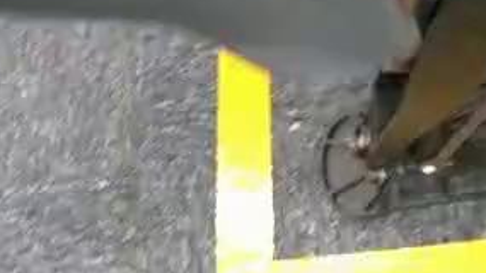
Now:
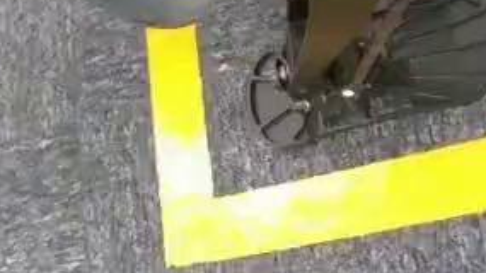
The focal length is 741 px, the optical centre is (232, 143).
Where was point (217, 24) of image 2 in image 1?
[294, 81]
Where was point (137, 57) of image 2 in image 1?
[206, 106]
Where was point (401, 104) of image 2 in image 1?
[483, 186]
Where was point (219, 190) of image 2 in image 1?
[278, 252]
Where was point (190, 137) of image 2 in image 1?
[253, 194]
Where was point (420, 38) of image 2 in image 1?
out of view
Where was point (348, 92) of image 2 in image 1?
[429, 168]
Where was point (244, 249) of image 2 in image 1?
out of view
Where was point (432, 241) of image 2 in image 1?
out of view
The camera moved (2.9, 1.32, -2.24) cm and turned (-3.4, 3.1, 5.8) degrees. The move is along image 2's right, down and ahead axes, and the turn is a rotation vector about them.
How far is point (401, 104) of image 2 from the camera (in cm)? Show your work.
Match in image 1: (483, 186)
Lens distortion: small
With the camera's turn undone = (483, 186) rotated by (3.4, -3.1, -5.8) degrees = (440, 119)
Disparity in x = 440 - 401 = 39 px
Pixels from centre = 440 - 232 = 208 px
Depth = (focal length · move right - pixels from centre · move ahead) / disparity = (741 · 2.9 - 208 · (-2.24)) / 39 = (2148.9 - (-465.92)) / 39 = 2614.82 / 39 = 67.0 cm
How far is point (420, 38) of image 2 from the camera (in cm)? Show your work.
Match in image 1: out of view, so can't triangulate
Depth by eye ≈ 68.1 cm
